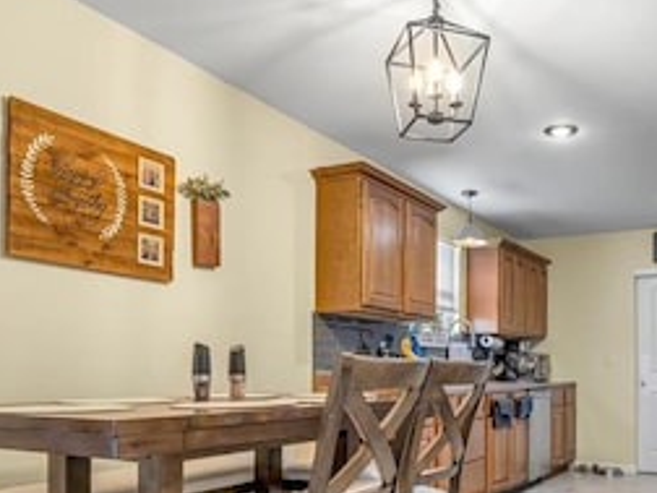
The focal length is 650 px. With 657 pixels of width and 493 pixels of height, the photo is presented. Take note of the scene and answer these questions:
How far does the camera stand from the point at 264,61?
10.7ft

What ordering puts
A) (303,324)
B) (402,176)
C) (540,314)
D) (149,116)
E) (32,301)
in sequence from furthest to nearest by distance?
1. (540,314)
2. (402,176)
3. (303,324)
4. (149,116)
5. (32,301)

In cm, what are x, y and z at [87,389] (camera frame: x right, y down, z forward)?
(-92, 59, 268)

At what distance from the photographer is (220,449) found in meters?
1.62

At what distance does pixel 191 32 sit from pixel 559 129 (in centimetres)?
205

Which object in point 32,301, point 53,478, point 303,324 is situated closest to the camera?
point 53,478

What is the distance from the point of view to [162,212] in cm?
308

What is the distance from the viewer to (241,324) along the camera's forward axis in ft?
11.2

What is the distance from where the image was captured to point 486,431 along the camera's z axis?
14.0 feet

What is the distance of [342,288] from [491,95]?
52.3 inches

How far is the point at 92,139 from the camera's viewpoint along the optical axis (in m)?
2.82

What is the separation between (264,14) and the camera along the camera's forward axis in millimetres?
2855

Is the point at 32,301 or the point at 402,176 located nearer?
the point at 32,301

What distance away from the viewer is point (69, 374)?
2.62m

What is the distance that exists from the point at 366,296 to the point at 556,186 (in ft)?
6.62

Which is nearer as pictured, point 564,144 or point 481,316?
point 564,144

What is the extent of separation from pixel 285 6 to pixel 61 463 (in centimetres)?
187

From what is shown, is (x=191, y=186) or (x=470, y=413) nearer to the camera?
(x=470, y=413)

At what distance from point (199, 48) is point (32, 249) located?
46.6 inches

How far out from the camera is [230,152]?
11.5 ft

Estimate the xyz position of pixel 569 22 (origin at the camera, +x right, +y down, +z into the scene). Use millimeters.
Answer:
(992, -878, 2699)

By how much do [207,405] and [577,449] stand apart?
5.21m

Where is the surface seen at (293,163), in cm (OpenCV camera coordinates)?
(-16, -43, 389)
